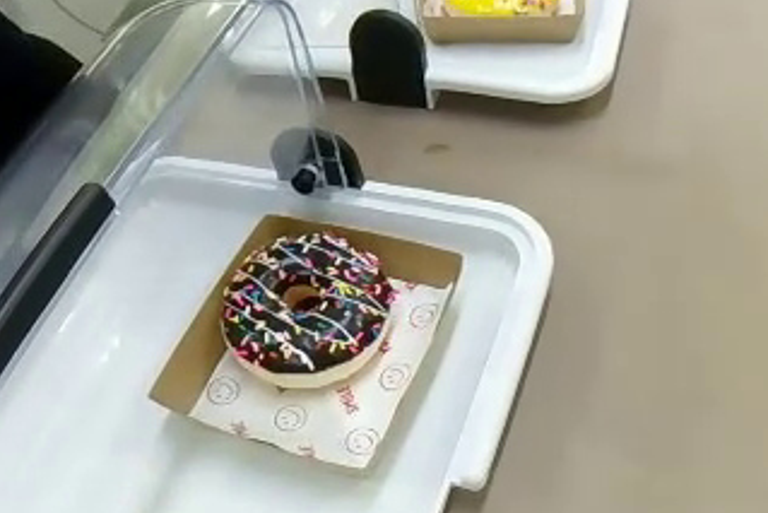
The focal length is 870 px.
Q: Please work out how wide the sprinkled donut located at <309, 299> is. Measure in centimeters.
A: 9.1 centimeters.
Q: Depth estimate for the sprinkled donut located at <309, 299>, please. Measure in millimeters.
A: 475 millimeters.
